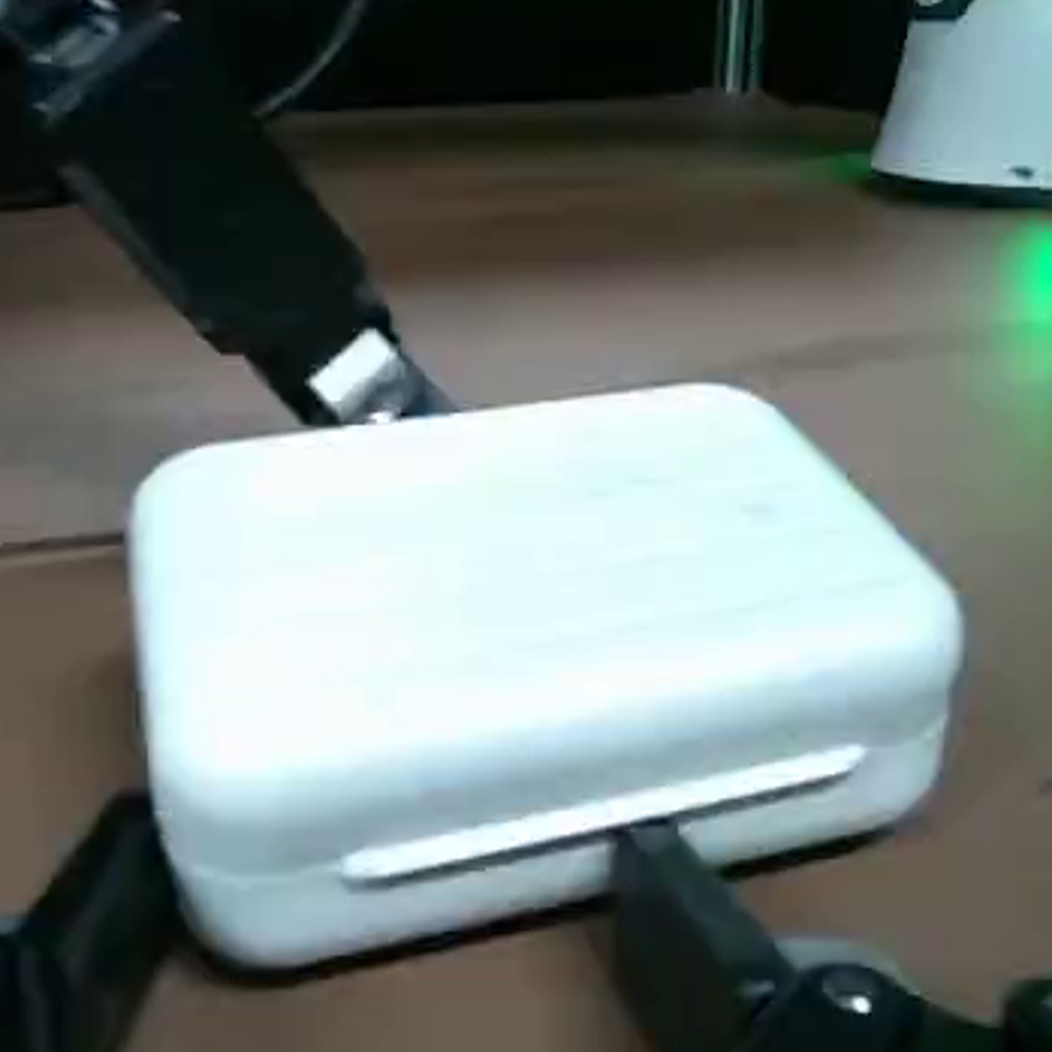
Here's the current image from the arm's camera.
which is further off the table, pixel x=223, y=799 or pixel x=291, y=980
It's pixel x=223, y=799.
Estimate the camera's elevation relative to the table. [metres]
The camera is at 0.114 metres.
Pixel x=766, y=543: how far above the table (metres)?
It's 0.041 metres up.
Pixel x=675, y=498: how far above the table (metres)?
Its height is 0.043 metres.
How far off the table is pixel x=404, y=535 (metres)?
Its height is 0.043 metres.
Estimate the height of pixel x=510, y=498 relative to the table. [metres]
It's 0.044 metres up.
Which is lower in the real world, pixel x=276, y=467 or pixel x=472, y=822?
It's pixel x=472, y=822.
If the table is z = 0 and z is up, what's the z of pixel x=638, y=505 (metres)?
It's 0.043 metres up.
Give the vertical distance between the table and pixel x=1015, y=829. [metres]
It's 0.000 metres up.
